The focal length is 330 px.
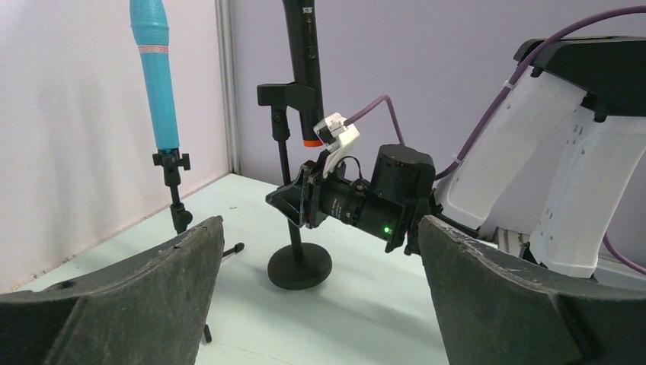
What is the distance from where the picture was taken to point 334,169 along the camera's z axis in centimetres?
44.2

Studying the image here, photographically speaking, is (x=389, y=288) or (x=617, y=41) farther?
(x=389, y=288)

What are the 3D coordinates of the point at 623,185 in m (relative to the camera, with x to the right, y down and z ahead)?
(0.299, 0.002, 0.325)

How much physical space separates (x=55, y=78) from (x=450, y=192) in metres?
0.62

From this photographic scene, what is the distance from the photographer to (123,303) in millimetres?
75

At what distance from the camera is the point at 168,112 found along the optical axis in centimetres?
46.1

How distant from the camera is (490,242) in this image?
74.5 centimetres

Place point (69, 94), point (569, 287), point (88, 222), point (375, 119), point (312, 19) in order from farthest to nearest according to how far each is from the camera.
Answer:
point (375, 119), point (88, 222), point (69, 94), point (312, 19), point (569, 287)

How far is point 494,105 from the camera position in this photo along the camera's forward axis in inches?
13.98

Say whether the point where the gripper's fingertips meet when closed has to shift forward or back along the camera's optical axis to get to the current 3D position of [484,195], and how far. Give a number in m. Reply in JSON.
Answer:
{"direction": "forward", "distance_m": 0.219}

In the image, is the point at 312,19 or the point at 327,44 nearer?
the point at 312,19

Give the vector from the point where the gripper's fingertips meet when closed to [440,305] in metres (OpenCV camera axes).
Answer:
(0.044, 0.027, -0.028)

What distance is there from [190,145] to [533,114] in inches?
29.15

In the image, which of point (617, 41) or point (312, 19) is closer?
point (617, 41)

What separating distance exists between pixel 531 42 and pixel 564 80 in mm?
66

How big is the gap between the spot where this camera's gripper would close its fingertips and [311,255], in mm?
450

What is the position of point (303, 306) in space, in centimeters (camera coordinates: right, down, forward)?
(-3.4, 19.6, 51.6)

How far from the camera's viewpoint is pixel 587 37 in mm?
304

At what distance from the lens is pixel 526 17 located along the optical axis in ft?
1.90

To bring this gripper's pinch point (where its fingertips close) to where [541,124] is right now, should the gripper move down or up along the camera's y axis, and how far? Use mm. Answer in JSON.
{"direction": "up", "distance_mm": 77}

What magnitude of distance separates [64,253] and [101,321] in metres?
0.69

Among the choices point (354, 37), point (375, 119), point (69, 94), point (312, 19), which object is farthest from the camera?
point (375, 119)

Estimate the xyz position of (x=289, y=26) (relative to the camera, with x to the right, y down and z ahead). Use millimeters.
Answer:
(-43, -187, 389)

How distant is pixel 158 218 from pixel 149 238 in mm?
74

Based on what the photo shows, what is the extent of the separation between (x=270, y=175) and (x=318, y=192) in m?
0.55

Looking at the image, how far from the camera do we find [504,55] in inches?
24.16

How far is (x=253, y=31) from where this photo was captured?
0.81 metres
